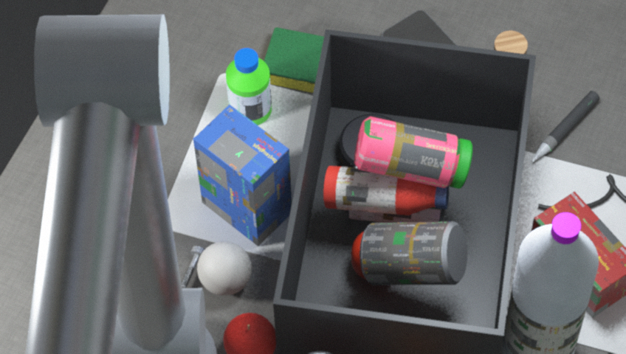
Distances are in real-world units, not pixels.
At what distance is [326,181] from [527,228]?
276 millimetres

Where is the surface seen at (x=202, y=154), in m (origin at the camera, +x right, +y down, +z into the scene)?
(-0.133, -0.027, 2.079)

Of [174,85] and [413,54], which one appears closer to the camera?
[413,54]

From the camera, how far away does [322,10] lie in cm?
235.2

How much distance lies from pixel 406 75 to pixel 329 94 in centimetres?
11.0

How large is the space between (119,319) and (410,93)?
1.693 feet

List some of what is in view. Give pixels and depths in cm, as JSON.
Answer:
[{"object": "box", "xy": [243, 175], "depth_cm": 203.7}]

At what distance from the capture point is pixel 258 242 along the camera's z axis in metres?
2.16

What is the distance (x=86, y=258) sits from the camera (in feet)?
5.00

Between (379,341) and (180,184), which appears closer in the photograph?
(379,341)

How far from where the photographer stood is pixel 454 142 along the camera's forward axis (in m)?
2.04

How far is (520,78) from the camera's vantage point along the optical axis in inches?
84.21

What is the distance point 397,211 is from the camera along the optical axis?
2.08 metres

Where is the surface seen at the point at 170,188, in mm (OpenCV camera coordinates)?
(-182, 15, 2215)

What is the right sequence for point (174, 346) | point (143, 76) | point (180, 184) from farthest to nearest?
point (180, 184), point (174, 346), point (143, 76)

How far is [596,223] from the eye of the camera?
2096 millimetres

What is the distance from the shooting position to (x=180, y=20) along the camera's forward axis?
2.35m

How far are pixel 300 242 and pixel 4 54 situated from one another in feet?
4.36
